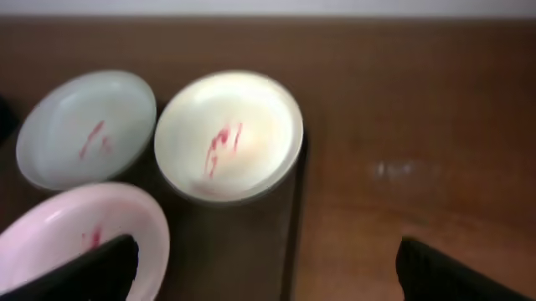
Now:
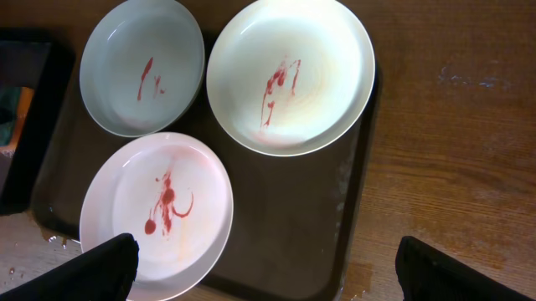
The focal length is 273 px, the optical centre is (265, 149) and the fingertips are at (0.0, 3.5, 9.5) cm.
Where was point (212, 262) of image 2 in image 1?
out of view
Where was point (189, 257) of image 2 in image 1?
out of view
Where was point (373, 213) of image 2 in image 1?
[314, 254]
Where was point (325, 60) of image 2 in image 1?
[263, 123]
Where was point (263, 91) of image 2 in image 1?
[207, 147]
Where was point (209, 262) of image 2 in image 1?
out of view
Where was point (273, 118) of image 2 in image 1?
[216, 170]
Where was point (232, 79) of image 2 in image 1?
[179, 137]
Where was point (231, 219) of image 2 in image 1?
[167, 265]
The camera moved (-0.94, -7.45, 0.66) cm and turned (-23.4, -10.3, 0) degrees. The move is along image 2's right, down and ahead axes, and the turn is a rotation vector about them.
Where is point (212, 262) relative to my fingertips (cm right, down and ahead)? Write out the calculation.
In image 1: out of view, so can't triangulate
Depth ~ 27.7 cm
Right of the camera = (x - centre x) * depth / focal length = (212 - 265) * 27.7 / 273 = -5.4 cm
Down from the camera = (y - centre y) * depth / focal length = (262 - 149) * 27.7 / 273 = 11.5 cm
Offset = (right, down, depth) - fingertips = (-5.4, 11.5, 27.7) - (0.0, 3.5, 9.5) = (-5.4, 8.0, 18.2) cm
Would closing now pinch that exact spot? no
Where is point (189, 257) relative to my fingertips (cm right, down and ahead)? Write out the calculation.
In image 1: out of view, so can't triangulate
Depth ~ 29.7 cm
Right of the camera = (x - centre x) * depth / focal length = (189 - 265) * 29.7 / 273 = -8.3 cm
Down from the camera = (y - centre y) * depth / focal length = (257 - 149) * 29.7 / 273 = 11.7 cm
Offset = (right, down, depth) - fingertips = (-8.3, 11.7, 29.7) - (0.0, 3.5, 9.5) = (-8.3, 8.2, 20.2) cm
Would closing now pinch that exact spot? no
